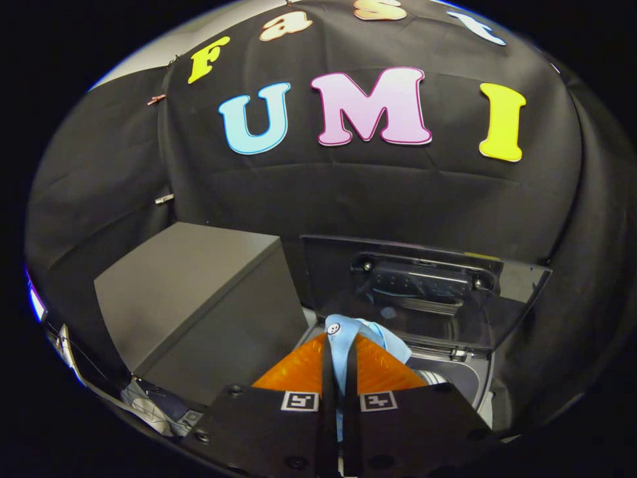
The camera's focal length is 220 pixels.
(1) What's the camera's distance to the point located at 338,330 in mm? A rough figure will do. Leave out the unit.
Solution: 135
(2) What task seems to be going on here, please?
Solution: The gripper seems to be moving a light blue, cloth-like item into or out of an open container.
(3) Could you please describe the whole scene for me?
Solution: A gripper with orange fingers holds a light blue, cloth-like item in front of an open container with a dark, see-through lid. A dark grey box stands to the left, and a black cloth backdrop behind carries colourful letters reading "Fast UMI". The view is a rounded wide-angle one with black corners.
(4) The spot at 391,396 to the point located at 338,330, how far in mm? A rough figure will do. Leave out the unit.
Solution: 79
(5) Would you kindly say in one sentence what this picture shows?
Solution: It shows a wide-angle view of an orange-fingered gripper holding something light blue by an open-lidded container, with colourful letters on a black cloth behind.
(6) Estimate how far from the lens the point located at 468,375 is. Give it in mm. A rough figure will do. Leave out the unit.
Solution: 220
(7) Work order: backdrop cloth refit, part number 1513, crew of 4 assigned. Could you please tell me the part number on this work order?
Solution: Part number 1513.
